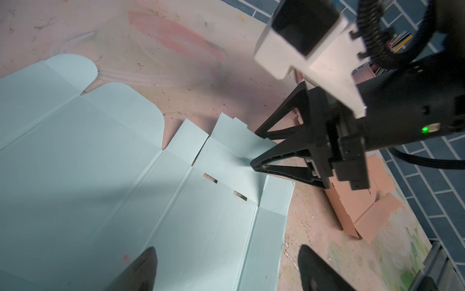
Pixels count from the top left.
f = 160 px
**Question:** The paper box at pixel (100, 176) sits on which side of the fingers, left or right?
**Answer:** left

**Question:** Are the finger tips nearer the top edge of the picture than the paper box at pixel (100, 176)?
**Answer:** no

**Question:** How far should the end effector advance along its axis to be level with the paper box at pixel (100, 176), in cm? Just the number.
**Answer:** 7.9

